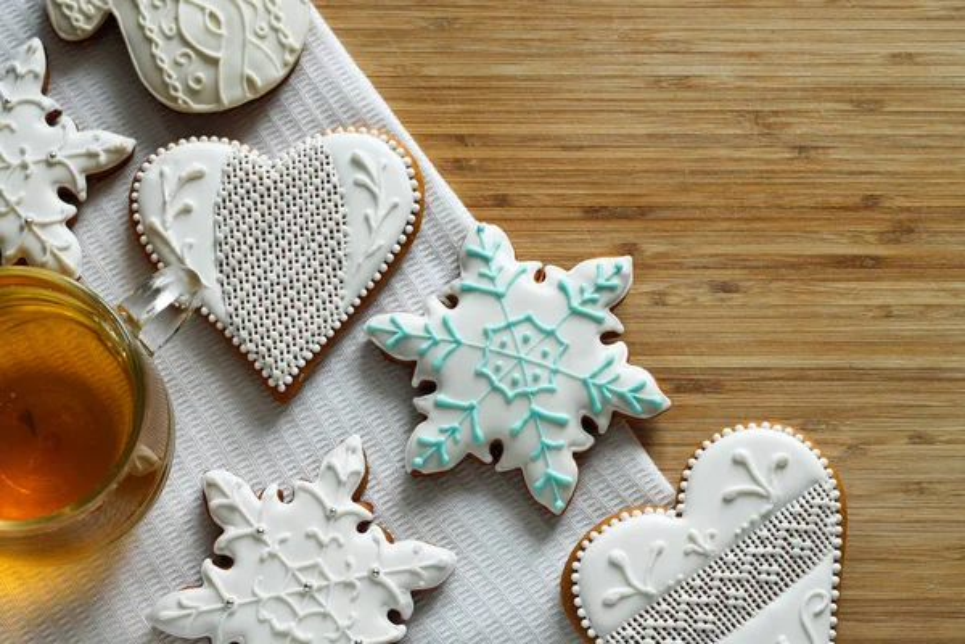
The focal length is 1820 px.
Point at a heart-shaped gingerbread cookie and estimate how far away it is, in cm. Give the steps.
Pixel: (282, 235)
Edges: (140, 239), (414, 232)
Apparent size = sqrt((414 - 140)^2 + (239 - 232)^2) = 274 px
Physical size ≈ 8.3 cm
Distance = focal length * physical size / apparent size = 1820 * 8.3 / 274 = 55.1 cm
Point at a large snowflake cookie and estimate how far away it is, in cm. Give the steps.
Pixel: (518, 366)
Edges: (415, 382), (621, 343)
Apparent size = sqrt((621 - 415)^2 + (382 - 343)^2) = 210 px
Physical size ≈ 6.3 cm
Distance = focal length * physical size / apparent size = 1820 * 6.3 / 210 = 54.6 cm
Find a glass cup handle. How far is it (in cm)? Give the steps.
Pixel: (161, 305)
Edges: (137, 335), (190, 269)
Apparent size = sqrt((190 - 137)^2 + (335 - 269)^2) = 85 px
Physical size ≈ 2.4 cm
Distance = focal length * physical size / apparent size = 1820 * 2.4 / 85 = 51.4 cm
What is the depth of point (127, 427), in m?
0.51
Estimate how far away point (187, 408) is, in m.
0.55
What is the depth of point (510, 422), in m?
0.54
